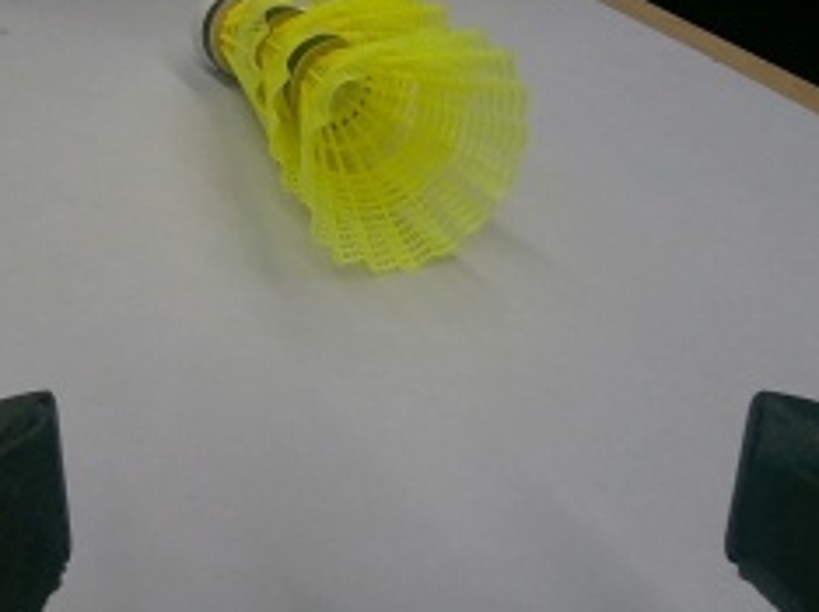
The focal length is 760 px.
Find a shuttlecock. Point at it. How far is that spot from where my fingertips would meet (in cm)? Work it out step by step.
Where the fingertips would meet: pixel (394, 418), depth ≈ 11.2 cm
Shuttlecock: pixel (383, 103), depth ≈ 22.3 cm
Ahead = object depth - fingertip depth = 22.3 - 11.2 = 11.1 cm
Right of the fingertips ≈ 0.5 cm
Down from the fingertips ≈ -8.6 cm
Distance = √(ahead² + right² + down²) = √(11.1² + 0.5² + (-8.6)²) = 14.1 cm
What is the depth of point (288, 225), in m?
0.220
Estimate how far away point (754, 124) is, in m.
0.322
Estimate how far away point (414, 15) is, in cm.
20.5
